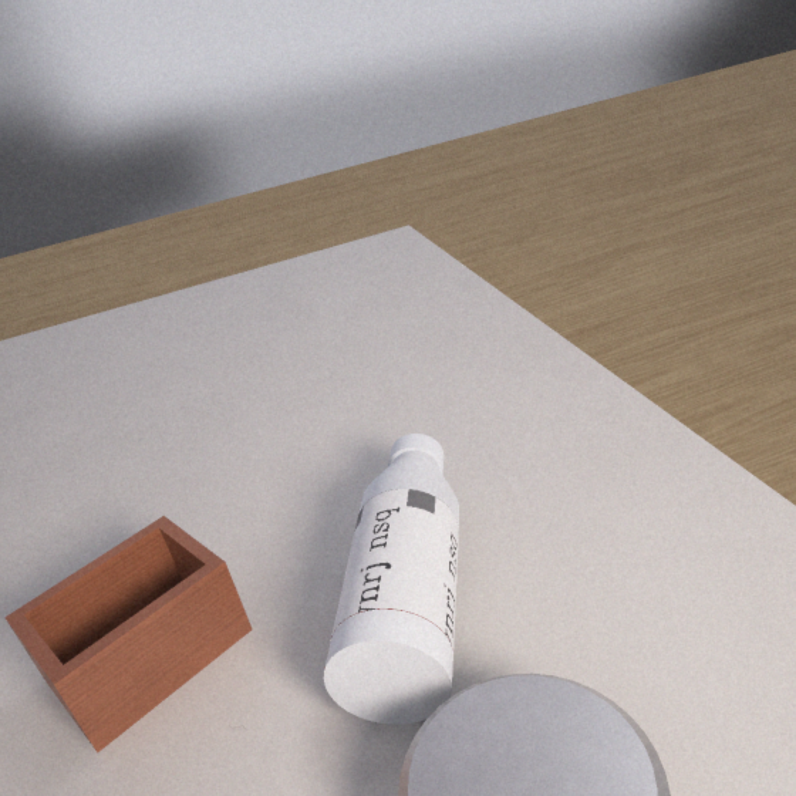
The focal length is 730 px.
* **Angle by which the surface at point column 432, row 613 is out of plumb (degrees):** 39
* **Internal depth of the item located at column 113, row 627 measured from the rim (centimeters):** 3.8
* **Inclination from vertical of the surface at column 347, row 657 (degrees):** 1
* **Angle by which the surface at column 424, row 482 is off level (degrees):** 28
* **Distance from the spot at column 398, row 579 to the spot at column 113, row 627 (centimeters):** 15.7
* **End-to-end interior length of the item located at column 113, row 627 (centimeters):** 6.8
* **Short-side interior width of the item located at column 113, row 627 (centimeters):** 4.5
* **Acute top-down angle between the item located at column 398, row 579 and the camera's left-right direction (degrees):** 84
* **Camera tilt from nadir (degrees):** 60
